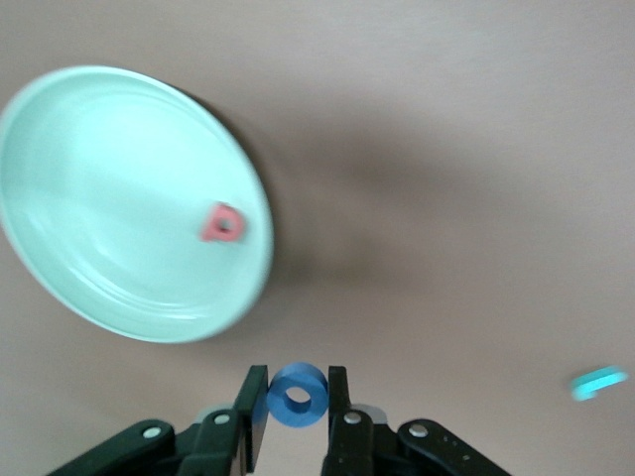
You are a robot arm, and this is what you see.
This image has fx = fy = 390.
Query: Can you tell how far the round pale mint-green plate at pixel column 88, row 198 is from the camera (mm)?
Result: 285
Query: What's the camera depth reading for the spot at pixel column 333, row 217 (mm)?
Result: 269
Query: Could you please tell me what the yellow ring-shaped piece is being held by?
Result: The ring-shaped piece is actually blue, not yellow, and it is held between the black gripper fingers.
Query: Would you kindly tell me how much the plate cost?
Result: I'm sorry, but I can't tell the plate's price from the photo.
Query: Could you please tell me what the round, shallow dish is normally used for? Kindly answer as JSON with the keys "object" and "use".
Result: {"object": "plate", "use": "serving or holding food"}
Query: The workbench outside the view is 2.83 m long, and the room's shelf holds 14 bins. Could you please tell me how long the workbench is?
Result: The workbench is 2.83 m long.
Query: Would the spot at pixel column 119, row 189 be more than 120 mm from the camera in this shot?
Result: yes
